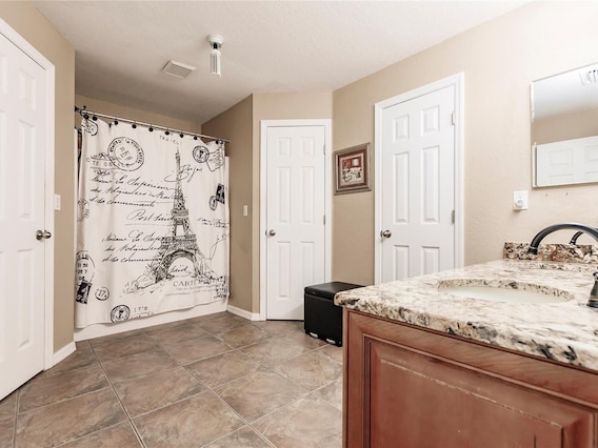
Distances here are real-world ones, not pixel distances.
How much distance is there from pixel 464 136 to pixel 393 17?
0.93m

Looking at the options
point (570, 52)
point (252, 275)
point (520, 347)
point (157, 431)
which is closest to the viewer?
point (520, 347)

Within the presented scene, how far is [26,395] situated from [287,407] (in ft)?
4.82

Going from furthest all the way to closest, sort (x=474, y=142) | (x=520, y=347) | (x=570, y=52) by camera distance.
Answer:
1. (x=474, y=142)
2. (x=570, y=52)
3. (x=520, y=347)

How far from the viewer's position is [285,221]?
316 cm

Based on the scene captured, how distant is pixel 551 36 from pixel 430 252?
1.49 metres

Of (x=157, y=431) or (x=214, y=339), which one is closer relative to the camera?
(x=157, y=431)

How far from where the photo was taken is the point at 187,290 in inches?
125

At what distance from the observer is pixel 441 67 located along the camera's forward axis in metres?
2.25

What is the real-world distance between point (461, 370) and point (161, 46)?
279cm

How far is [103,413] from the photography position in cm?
154

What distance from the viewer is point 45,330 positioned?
1.98 metres

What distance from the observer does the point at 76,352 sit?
2295mm

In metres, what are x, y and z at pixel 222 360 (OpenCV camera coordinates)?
(-0.55, 0.99, 2.19)

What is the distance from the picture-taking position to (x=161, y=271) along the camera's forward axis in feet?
9.82

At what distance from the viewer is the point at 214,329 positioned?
287 cm

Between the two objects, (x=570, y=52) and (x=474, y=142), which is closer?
(x=570, y=52)

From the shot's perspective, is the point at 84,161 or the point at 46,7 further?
the point at 84,161

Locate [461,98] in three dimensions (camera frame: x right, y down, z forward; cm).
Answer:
(114, -88, 213)

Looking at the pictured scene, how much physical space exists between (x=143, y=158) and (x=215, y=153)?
783mm

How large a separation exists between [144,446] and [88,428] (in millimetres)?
336

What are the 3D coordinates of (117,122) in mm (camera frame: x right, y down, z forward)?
(-1648, -921, 2731)

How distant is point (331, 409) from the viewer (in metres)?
1.60
